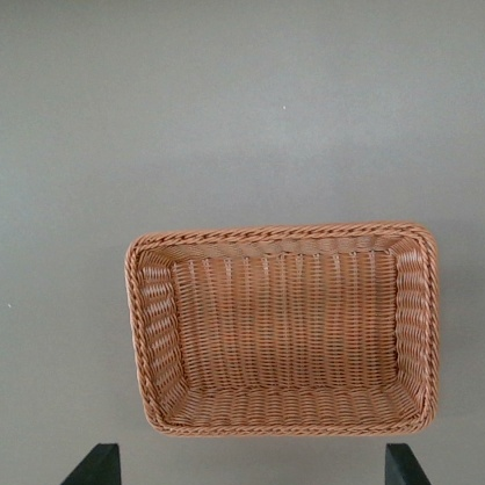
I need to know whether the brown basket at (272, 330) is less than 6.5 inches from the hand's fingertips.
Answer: nope
